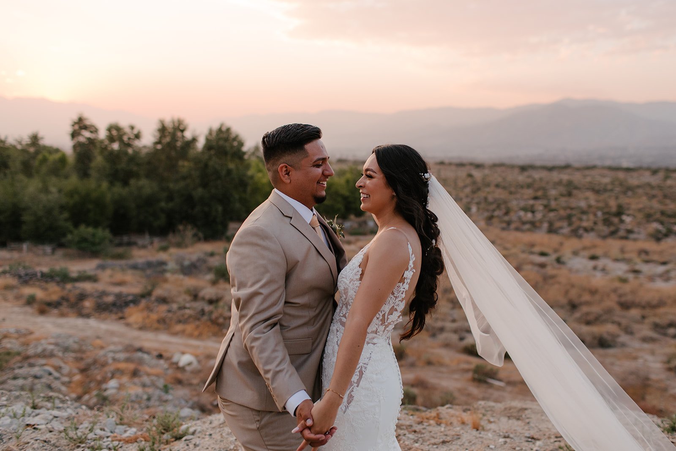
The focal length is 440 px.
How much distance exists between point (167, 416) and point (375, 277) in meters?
4.65

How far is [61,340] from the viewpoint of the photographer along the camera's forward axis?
11055 millimetres

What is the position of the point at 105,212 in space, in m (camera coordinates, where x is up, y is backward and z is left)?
(0.86, -28.98, 15.31)

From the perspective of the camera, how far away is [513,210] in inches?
1486

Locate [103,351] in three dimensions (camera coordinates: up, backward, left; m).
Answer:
(-3.08, -10.73, 5.72)

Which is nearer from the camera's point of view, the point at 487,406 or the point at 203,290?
the point at 487,406

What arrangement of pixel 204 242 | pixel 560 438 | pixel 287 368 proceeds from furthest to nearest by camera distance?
1. pixel 204 242
2. pixel 560 438
3. pixel 287 368

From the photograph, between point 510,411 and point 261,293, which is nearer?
point 261,293

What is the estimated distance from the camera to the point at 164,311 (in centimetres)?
1478

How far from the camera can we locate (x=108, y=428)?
5.82 metres

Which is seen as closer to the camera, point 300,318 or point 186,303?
point 300,318

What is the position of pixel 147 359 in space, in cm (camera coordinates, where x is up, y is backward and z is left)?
(-324, -1061, 460)

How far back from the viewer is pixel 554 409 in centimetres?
313

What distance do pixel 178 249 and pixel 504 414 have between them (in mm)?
24096

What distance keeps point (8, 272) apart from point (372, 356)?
67.8ft

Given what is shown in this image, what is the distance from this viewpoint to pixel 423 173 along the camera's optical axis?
9.74 ft

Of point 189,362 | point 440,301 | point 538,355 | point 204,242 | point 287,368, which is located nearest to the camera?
point 287,368

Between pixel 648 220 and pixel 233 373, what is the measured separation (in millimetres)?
37616

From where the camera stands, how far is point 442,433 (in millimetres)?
5574

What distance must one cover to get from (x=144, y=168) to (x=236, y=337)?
34337 mm

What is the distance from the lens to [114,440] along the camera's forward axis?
548 centimetres

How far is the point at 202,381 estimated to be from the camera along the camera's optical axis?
32.3 feet

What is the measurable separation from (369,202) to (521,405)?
5644 mm
